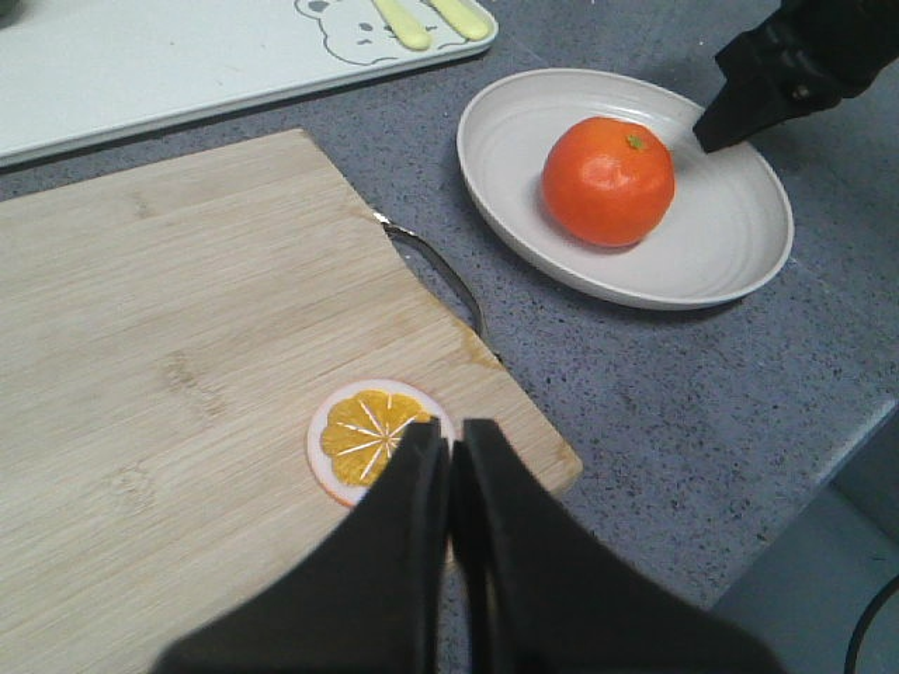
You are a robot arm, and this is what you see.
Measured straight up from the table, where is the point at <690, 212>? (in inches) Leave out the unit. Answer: 0.0
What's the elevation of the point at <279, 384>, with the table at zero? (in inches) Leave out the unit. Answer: 0.6
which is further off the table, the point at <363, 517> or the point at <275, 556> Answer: point at <363, 517>
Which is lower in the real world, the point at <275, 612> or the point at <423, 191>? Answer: point at <423, 191>
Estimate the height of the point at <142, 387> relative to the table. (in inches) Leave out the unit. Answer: 0.6
